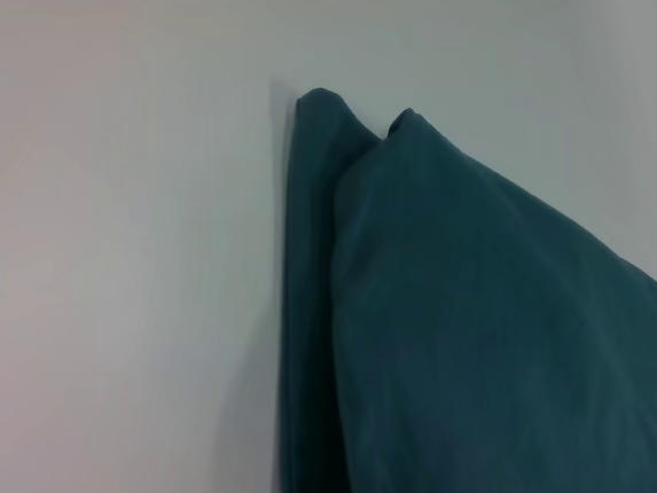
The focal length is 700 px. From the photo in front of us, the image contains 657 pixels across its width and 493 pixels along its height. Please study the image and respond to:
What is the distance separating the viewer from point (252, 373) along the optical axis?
0.22 metres

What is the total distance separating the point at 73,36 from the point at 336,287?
12.7cm

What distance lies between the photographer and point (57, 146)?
216mm

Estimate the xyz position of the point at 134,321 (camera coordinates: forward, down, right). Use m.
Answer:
(0.204, 0.022, -0.056)

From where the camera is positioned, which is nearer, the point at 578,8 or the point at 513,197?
the point at 513,197

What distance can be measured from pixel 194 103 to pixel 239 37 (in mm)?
54

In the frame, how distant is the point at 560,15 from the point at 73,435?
570mm

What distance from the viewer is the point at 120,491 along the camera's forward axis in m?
0.18

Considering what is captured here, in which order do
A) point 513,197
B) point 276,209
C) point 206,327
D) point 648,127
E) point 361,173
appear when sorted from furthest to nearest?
point 648,127, point 513,197, point 361,173, point 276,209, point 206,327

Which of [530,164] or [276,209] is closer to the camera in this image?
[276,209]

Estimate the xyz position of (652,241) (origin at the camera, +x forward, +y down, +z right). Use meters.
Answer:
(0.490, -0.004, 0.226)

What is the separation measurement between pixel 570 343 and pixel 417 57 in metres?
0.18

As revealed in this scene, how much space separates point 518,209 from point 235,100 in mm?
179

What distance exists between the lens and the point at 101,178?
22.1 centimetres

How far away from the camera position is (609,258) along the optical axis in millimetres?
426

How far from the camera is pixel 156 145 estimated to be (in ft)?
0.80

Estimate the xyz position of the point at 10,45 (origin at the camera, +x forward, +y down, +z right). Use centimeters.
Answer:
(22.4, -6.4, -10.0)

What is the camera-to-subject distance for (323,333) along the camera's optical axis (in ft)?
0.82

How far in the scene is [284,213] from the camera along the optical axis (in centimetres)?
26.7

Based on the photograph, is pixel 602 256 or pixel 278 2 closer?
pixel 278 2

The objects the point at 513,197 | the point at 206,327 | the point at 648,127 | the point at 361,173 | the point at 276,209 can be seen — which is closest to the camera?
the point at 206,327

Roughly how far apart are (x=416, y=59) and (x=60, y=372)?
0.28 m

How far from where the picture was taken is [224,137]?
26.6 cm
